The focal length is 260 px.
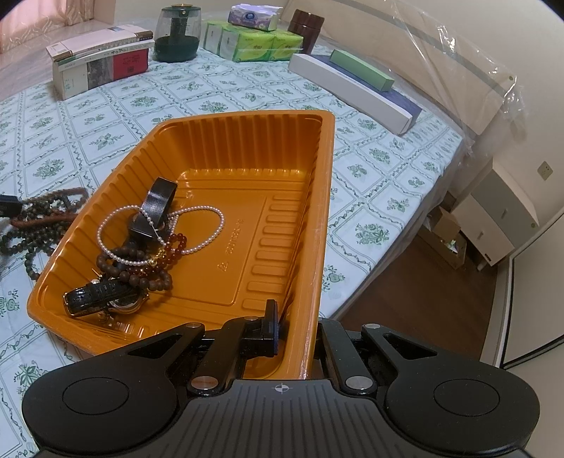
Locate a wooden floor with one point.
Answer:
(405, 288)

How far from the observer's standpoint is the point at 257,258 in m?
0.212

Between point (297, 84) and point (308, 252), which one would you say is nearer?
point (308, 252)

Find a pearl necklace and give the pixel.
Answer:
(221, 220)

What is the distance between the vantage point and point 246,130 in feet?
0.877

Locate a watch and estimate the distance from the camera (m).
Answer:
(105, 296), 0.161 m

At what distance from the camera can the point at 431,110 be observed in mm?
1039

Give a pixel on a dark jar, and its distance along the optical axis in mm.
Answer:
(176,31), 458 mm

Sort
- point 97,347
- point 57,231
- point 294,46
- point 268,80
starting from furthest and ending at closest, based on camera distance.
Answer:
point 294,46, point 268,80, point 57,231, point 97,347

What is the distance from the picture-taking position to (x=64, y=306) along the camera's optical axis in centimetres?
14.5

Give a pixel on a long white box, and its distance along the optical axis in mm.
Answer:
(348, 84), 546 mm

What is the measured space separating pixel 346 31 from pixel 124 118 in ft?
5.108

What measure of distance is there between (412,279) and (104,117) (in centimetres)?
115.6

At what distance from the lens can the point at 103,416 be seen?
35 millimetres

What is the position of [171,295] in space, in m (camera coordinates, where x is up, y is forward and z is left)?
(-0.041, 0.195, 0.087)

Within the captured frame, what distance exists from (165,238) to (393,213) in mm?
307

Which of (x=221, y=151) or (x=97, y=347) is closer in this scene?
(x=97, y=347)

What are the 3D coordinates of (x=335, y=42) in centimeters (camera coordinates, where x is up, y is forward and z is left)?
(127.3, 127.2, -33.8)

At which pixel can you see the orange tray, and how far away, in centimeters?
(327, 175), 17.0 centimeters

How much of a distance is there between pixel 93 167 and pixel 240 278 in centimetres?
25.3

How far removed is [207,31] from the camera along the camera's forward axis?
1.857 feet

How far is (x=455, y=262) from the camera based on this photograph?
1106mm

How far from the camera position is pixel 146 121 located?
34.1 cm
